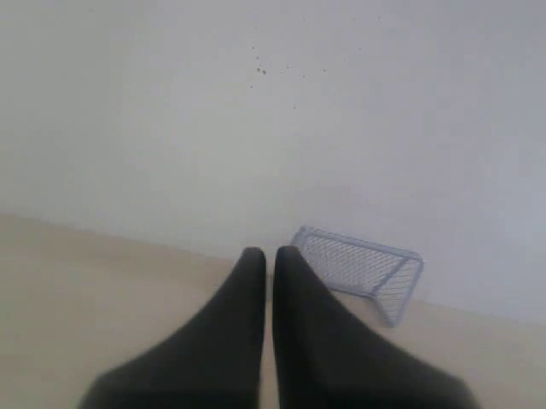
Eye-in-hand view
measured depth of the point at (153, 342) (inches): 19
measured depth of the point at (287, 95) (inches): 25
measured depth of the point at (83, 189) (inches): 26
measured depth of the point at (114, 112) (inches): 25
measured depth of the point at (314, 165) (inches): 27
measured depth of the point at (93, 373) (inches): 16
